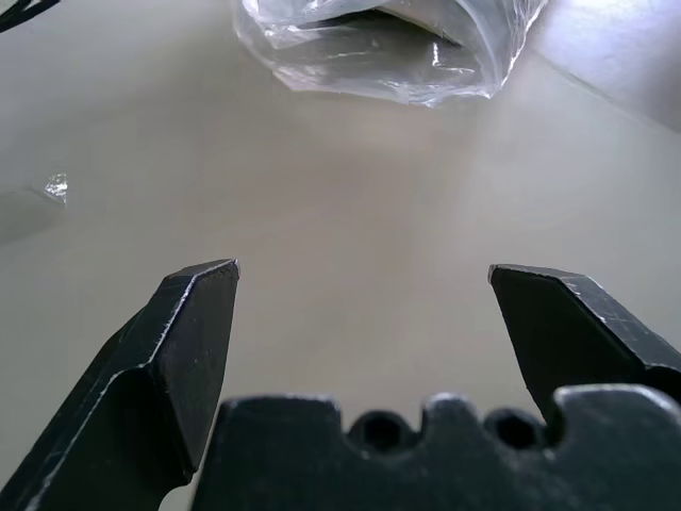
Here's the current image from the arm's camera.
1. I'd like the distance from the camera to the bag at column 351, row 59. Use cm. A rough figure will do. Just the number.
29
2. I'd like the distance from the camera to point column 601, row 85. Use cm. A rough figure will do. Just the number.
26
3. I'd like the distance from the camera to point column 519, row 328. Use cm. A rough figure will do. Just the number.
9
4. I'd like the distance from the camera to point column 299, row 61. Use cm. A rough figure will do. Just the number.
29
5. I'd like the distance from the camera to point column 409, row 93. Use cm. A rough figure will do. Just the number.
27
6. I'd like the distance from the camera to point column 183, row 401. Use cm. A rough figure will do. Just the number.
6
